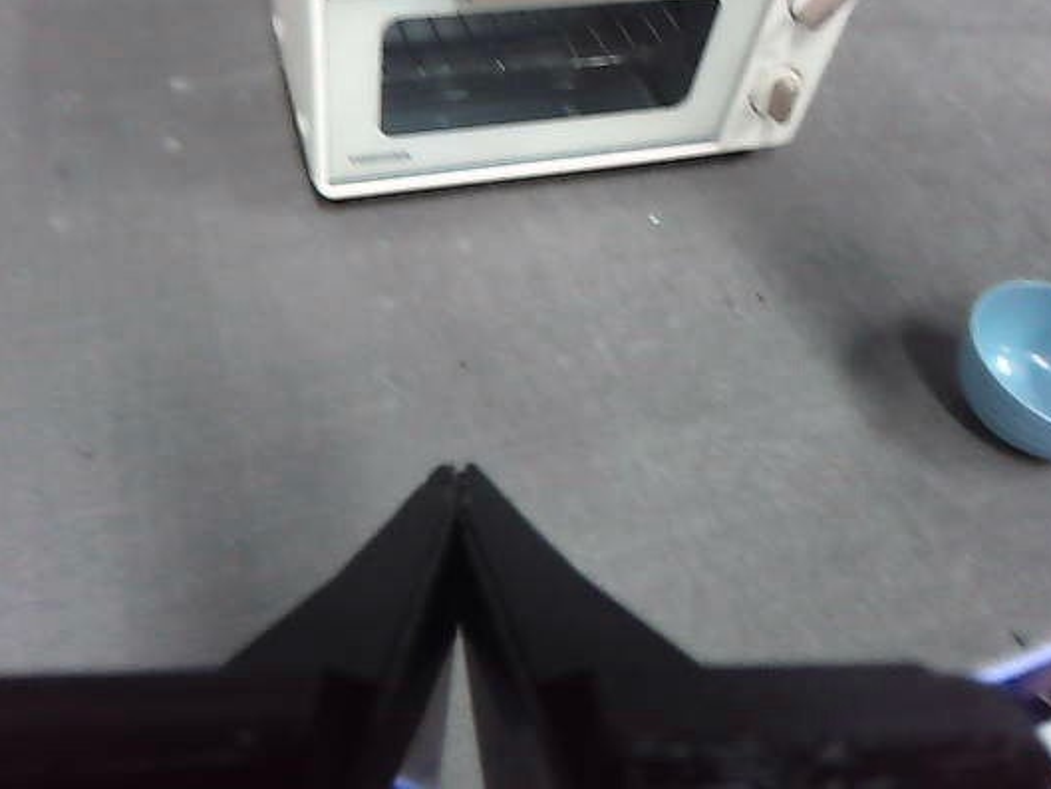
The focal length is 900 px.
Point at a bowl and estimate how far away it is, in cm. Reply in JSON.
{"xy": [1026, 364], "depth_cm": 57.3}
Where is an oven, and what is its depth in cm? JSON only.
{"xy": [571, 14], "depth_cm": 56.1}
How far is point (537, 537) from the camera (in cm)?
10.6
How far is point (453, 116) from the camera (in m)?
0.592
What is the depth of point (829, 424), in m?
0.548
